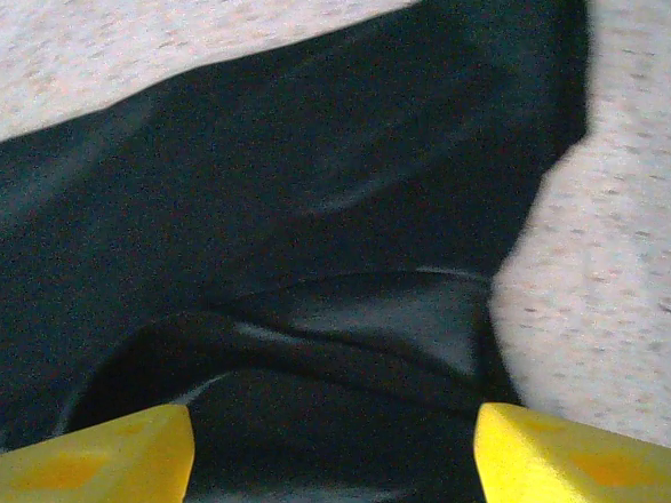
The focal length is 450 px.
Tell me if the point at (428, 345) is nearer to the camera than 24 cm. yes
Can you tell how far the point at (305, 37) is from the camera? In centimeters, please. 17.2
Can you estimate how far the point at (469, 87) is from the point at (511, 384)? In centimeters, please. 10.5
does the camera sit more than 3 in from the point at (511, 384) yes
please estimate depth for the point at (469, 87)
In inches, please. 6.2
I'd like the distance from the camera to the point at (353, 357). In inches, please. 6.3
